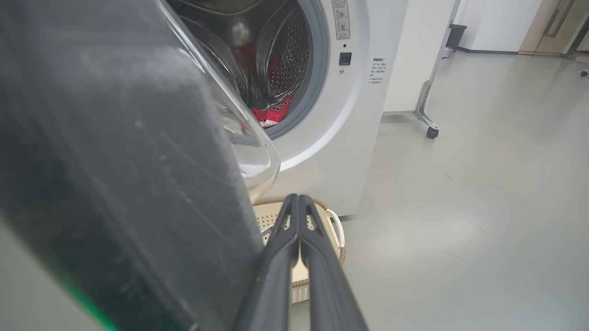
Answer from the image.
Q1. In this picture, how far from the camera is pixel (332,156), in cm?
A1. Roughly 47.8 cm.

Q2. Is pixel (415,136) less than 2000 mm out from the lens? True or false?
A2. True

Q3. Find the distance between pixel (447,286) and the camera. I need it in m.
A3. Approximately 0.490 m.

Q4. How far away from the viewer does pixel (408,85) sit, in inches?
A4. 39.7 in from the camera.

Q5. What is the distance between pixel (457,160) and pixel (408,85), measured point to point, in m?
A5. My estimate is 0.394 m.

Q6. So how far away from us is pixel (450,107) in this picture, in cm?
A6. Roughly 113.4 cm from the viewpoint.

